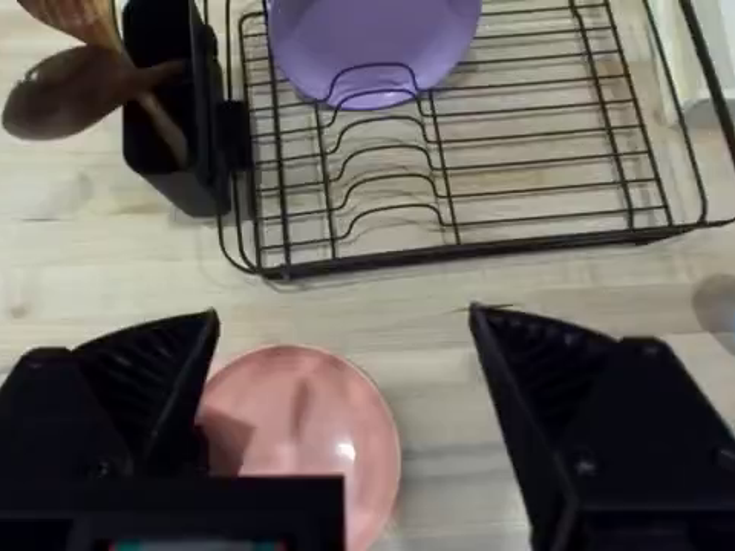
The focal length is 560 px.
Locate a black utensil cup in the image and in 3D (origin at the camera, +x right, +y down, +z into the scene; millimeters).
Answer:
[170,106], at (-152, -131, 424)

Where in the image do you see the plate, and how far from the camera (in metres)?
[297, 429], 0.451 metres

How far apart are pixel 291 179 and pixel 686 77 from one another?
1.221 ft

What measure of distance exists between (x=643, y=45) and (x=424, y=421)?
42.9 centimetres

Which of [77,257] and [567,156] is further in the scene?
[567,156]

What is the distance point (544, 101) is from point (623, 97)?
7.7cm

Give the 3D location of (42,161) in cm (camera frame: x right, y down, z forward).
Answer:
(-30.2, -10.6, 50.2)

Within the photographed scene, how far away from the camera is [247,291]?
0.48 meters

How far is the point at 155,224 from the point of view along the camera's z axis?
0.49 metres

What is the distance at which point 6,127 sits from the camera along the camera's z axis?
0.914 ft

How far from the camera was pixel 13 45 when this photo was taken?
1.741 feet

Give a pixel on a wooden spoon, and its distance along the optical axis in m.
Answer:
(69, 92), 0.284 m

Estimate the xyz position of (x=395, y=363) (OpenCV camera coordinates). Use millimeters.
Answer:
(23, 74, 474)

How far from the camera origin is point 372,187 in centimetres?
51.3

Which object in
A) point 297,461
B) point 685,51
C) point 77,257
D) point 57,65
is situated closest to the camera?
point 57,65

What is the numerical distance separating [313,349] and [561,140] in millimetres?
306

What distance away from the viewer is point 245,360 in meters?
0.45

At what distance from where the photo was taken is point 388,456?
43.8 centimetres

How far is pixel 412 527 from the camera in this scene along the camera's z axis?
0.44 m

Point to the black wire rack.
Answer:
(483, 169)

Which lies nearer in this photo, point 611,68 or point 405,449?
point 405,449
